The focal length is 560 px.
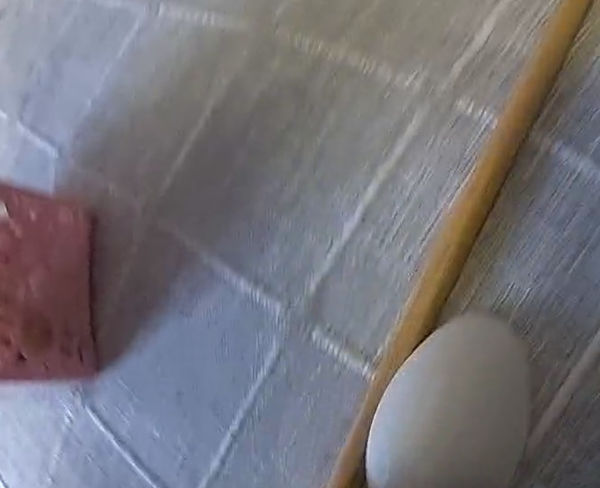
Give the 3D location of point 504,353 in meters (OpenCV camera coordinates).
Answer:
(0.045, 0.023, 0.115)

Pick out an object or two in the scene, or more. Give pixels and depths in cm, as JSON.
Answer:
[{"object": "white plastic spoon", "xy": [445, 422], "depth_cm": 11.0}]

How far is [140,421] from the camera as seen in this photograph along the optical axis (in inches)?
6.90

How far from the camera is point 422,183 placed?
14.1 centimetres

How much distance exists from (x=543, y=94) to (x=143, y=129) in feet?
0.45

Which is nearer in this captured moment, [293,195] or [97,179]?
[293,195]

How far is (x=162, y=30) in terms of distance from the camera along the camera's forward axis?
0.21 meters

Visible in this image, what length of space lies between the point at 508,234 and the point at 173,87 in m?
0.13

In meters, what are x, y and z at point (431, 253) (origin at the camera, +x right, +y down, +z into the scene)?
(0.032, 0.002, 0.135)

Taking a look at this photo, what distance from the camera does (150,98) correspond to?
204mm

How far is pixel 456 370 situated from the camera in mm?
114

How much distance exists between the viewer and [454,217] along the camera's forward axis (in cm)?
13.3

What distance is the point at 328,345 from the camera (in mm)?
144

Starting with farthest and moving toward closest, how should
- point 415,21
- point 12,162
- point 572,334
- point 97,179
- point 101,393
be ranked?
point 12,162, point 97,179, point 101,393, point 415,21, point 572,334

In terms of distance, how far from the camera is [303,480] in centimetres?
14.0

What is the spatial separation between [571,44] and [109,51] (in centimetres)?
18.5

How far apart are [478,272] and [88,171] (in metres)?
0.16

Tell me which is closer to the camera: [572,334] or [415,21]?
[572,334]
